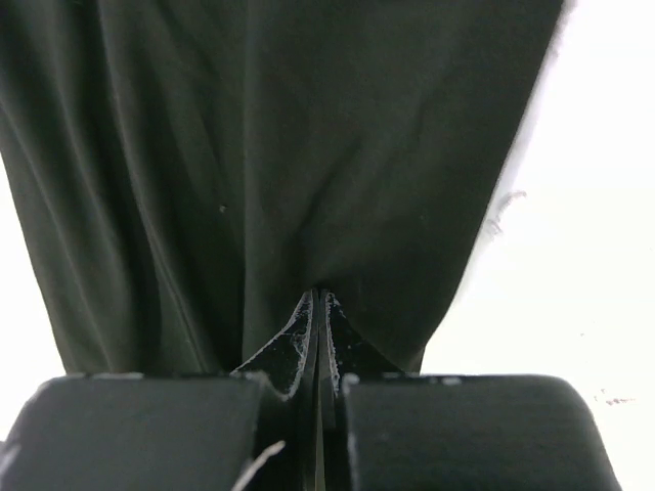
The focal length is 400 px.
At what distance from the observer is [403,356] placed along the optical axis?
14.7 cm

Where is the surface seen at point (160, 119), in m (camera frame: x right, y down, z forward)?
(-0.060, -0.046, 0.145)

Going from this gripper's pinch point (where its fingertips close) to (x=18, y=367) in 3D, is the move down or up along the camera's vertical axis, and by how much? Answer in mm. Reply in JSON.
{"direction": "down", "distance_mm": 64}

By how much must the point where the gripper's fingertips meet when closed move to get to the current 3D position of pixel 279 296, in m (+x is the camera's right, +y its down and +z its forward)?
(-0.015, -0.002, 0.001)

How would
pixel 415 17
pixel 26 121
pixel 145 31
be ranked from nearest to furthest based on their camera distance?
pixel 415 17
pixel 145 31
pixel 26 121

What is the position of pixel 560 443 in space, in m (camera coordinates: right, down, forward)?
(0.018, 0.015, 0.030)

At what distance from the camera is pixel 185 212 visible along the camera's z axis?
156 millimetres

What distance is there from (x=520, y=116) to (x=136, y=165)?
0.13 metres

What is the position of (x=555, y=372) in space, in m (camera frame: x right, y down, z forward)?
(0.077, 0.043, 0.133)

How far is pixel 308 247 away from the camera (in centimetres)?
13.8

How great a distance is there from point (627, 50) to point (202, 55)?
0.388ft

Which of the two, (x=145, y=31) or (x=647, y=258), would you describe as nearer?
(x=647, y=258)

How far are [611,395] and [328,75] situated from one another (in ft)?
0.45

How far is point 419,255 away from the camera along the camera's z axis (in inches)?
5.01

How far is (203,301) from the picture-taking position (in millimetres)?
167

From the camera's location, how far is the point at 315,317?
0.12 meters

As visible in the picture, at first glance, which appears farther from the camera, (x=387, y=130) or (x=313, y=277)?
(x=313, y=277)

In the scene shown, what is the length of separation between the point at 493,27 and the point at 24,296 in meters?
0.27

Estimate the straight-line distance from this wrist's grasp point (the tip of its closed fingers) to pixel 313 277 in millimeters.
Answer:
12

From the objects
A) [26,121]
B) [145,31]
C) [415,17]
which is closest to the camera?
[415,17]

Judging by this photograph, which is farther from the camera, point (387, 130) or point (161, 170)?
point (161, 170)

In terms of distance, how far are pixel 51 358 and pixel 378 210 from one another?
243 millimetres

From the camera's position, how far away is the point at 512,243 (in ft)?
0.40

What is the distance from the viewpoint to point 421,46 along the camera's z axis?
0.10m

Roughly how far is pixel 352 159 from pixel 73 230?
0.14 metres

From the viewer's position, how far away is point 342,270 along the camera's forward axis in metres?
0.14

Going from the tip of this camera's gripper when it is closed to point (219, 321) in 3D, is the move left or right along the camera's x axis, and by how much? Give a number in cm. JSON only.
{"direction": "left", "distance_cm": 4.3}
